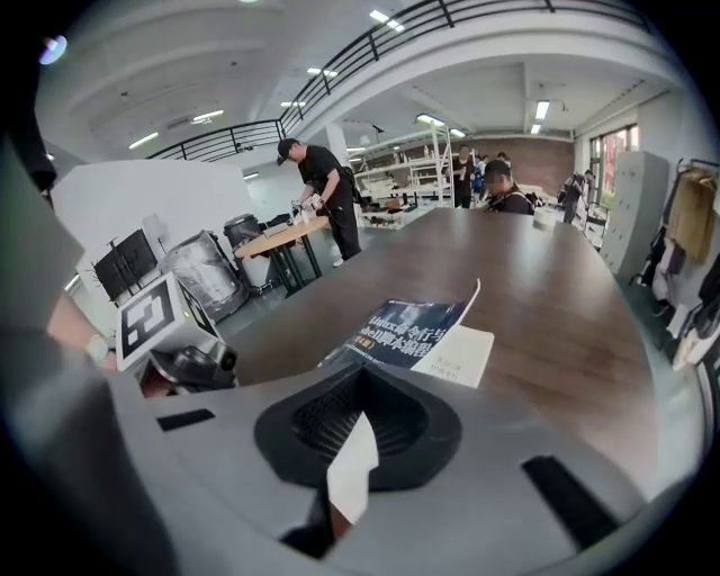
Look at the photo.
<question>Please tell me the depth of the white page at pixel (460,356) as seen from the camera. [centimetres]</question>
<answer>18.9</answer>
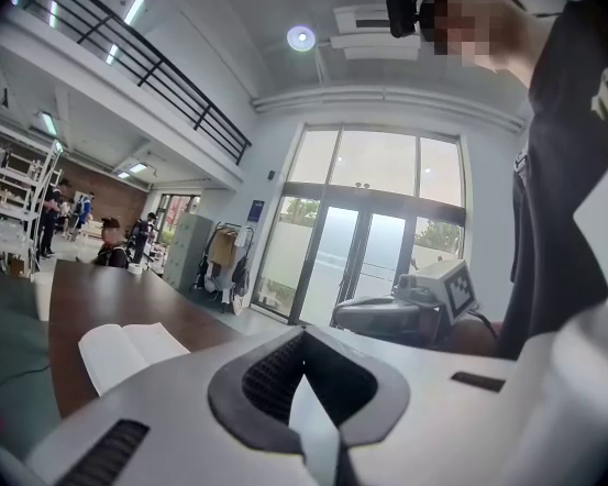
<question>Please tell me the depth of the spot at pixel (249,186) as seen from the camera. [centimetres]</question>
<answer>342.7</answer>
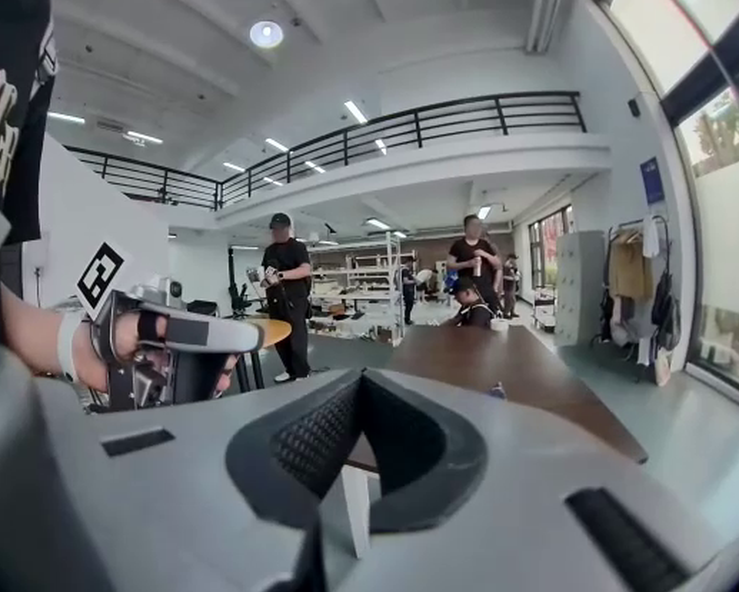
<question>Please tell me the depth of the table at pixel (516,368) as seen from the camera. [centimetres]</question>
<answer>81.6</answer>
